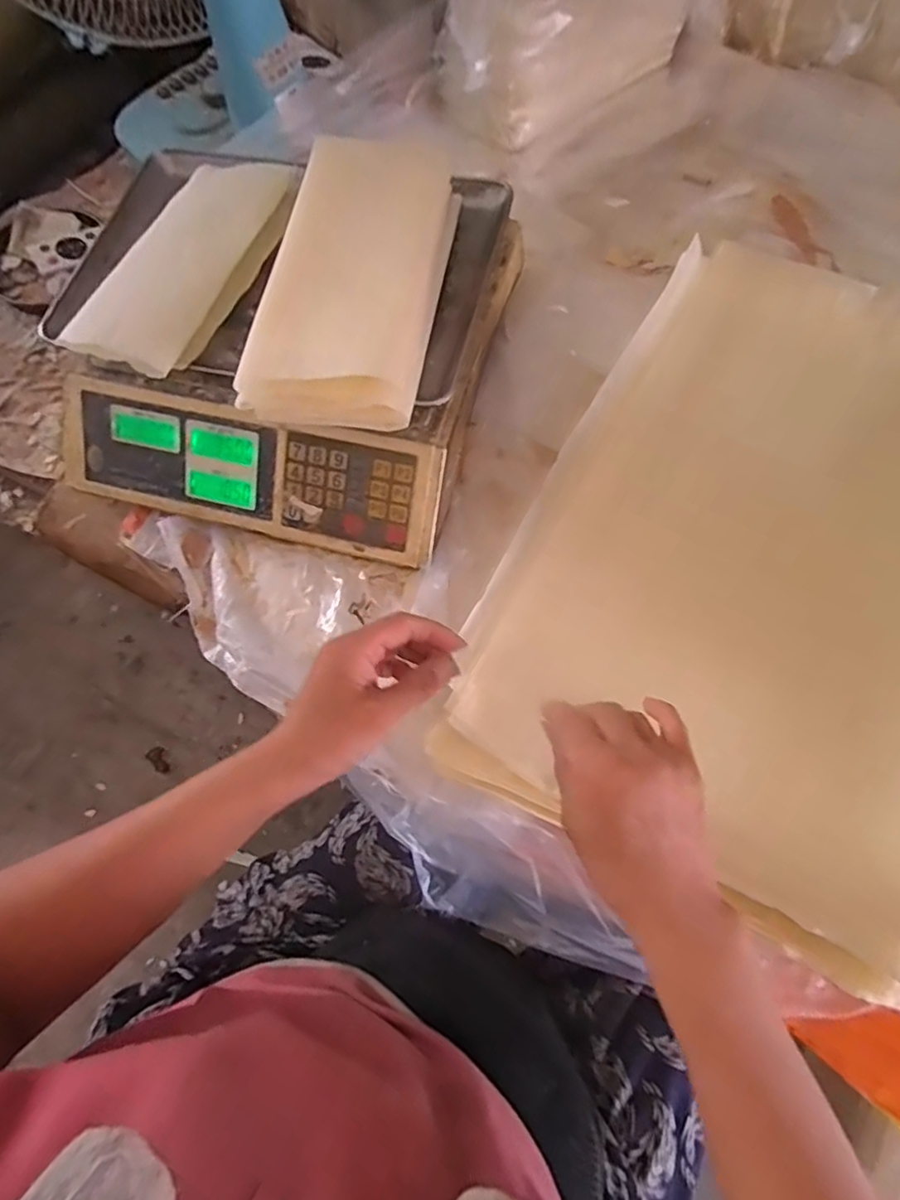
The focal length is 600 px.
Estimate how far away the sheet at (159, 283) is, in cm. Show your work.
Edges: (281, 164), (112, 361)
Physical size ≈ 20.6 cm
Size in the image = √((281 - 112)² + (361 - 164)²) = 260 px
Depth = focal length × physical size / size in the image = 600 × 20.6 / 260 = 47.5 cm
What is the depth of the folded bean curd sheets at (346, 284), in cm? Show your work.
Edges: (384, 141), (316, 426)
Physical size ≈ 21.5 cm
Size in the image = √((384 - 316)² + (426 - 141)²) = 293 px
Depth = focal length × physical size / size in the image = 600 × 21.5 / 293 = 44.0 cm
